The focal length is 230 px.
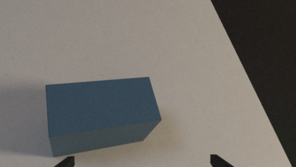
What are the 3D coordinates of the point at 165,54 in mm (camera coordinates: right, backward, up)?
(26, -338, 42)

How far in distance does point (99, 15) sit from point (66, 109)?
0.642ft

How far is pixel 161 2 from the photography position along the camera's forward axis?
0.396m

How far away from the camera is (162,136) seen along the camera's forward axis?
0.271m

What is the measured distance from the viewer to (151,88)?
221 mm

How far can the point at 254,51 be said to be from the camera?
1.819 m

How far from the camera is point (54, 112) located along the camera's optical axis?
0.600 feet

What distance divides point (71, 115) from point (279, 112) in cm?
167.8

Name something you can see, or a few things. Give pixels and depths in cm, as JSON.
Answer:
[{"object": "block", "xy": [100, 114], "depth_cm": 19.3}]

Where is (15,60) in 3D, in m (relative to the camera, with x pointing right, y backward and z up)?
(-0.154, -0.267, 0.026)

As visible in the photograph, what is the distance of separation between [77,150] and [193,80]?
0.595 feet

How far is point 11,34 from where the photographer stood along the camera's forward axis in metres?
0.284

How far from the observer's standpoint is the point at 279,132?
4.842ft

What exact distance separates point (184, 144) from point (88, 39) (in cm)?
18.5

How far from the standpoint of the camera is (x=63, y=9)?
32.6 centimetres
